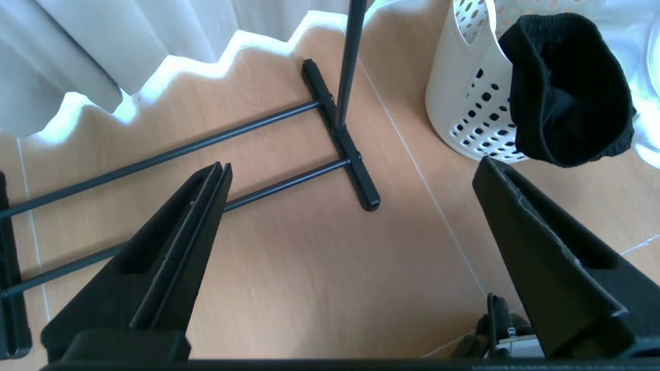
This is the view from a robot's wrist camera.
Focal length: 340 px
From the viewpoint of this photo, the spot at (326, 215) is 742 millimetres away.
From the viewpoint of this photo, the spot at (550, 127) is 477 millimetres away.
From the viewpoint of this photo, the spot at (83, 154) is 762 millimetres away.
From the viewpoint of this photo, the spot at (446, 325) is 681 millimetres away.
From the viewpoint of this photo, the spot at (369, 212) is 748 millimetres away.
